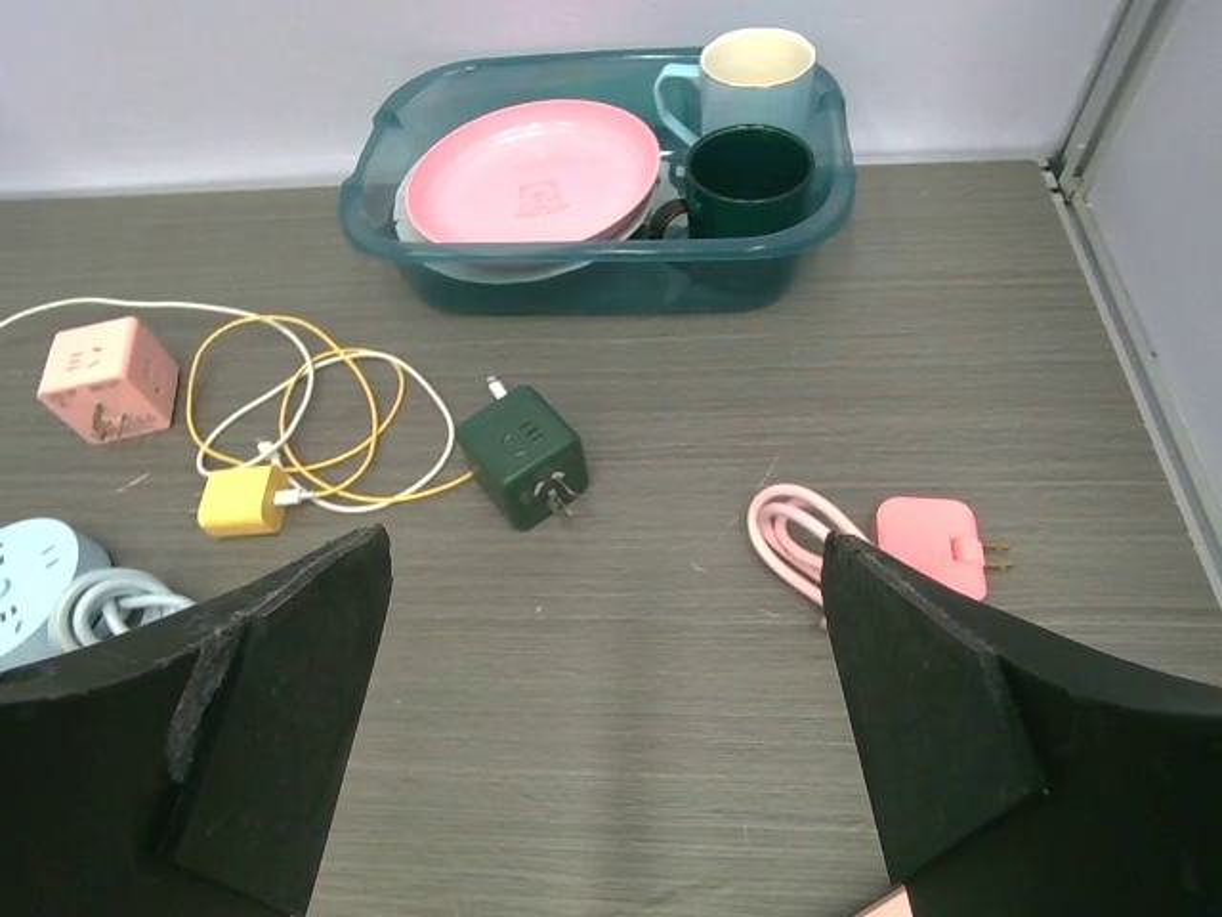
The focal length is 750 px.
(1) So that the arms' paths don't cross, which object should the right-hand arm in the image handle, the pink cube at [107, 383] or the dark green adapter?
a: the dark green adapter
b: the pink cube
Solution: a
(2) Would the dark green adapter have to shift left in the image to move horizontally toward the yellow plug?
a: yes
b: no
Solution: a
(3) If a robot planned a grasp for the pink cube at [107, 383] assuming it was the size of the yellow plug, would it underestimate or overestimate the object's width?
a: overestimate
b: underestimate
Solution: b
